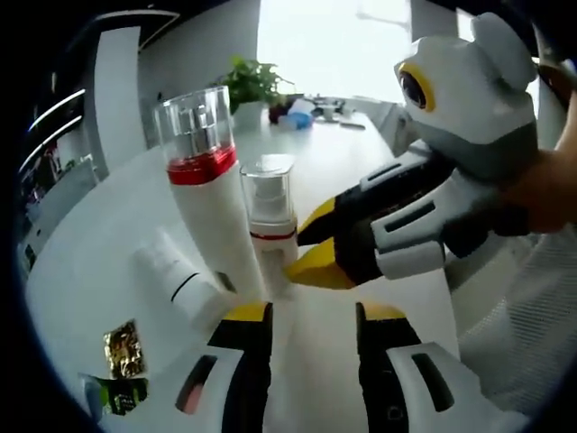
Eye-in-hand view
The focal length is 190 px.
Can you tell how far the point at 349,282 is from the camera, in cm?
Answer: The distance from the camera to the point at 349,282 is 10 cm.
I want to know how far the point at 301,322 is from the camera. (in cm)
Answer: The point at 301,322 appears at a camera distance of 15 cm.
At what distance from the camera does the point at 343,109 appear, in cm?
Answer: The point at 343,109 is at a depth of 113 cm.
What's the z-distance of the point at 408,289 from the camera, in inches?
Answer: The point at 408,289 lies at roughly 7 in from the camera.
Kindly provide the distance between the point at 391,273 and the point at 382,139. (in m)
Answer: The segment joining the point at 391,273 and the point at 382,139 has a length of 0.71 m.
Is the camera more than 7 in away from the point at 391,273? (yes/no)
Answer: no
